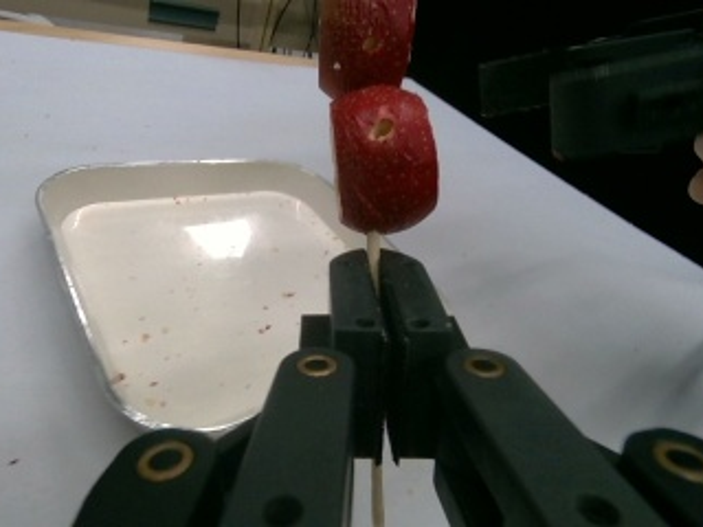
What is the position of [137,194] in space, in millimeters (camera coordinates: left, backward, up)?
(107, -232, 35)

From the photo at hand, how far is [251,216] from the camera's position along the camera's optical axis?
256 mm

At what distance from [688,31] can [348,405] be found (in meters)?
0.209

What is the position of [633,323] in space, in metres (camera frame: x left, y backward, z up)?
(-0.177, -0.309, -0.038)

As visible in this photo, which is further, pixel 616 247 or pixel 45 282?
pixel 616 247

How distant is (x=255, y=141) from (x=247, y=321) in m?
0.182

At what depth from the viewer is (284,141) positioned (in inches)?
13.88

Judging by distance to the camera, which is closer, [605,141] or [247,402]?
[605,141]

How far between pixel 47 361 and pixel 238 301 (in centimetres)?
7.4

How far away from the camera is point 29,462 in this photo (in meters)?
0.129

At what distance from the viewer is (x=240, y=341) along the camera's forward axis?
18.5cm

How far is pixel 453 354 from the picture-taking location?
0.240 ft

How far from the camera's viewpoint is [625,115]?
135 millimetres

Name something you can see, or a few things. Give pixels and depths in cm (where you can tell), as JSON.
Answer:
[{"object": "stick", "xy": [370, 253]}, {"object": "slices", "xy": [381, 159], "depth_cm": 8.9}]

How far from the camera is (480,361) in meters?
0.072

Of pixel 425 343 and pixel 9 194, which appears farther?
pixel 9 194

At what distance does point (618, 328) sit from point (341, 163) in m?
0.271

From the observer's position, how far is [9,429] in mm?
133
